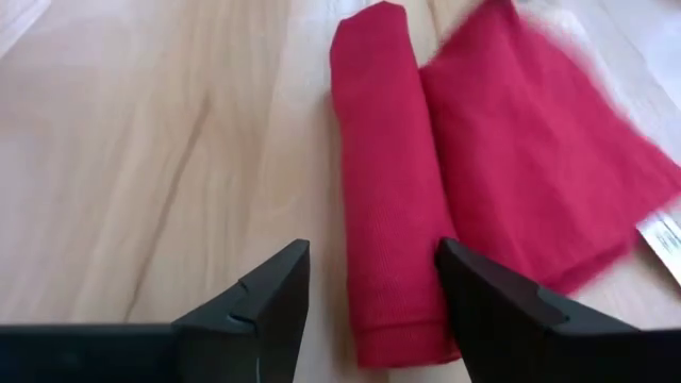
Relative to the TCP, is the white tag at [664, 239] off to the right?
Yes.
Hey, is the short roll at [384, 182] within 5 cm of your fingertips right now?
Yes.
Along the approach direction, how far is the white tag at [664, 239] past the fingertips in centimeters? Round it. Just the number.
4
